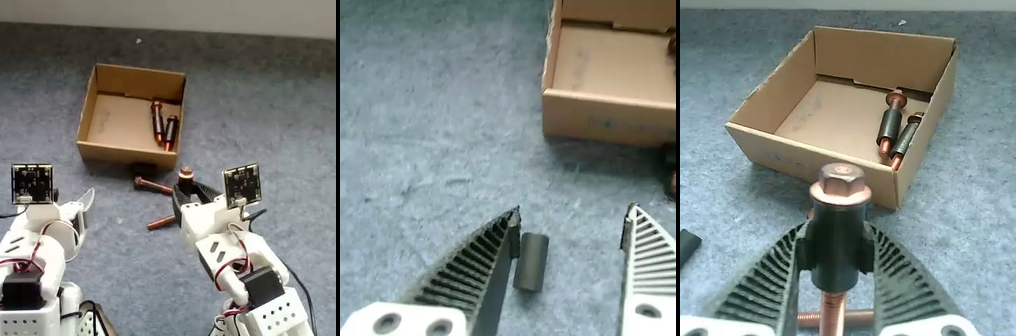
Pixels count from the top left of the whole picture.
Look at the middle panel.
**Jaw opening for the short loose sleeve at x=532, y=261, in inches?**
Probably around 0.7 inches.

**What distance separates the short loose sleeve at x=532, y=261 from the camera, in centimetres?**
I'd say 18.8 centimetres.

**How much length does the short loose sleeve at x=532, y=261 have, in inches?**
My estimate is 1.3 inches.

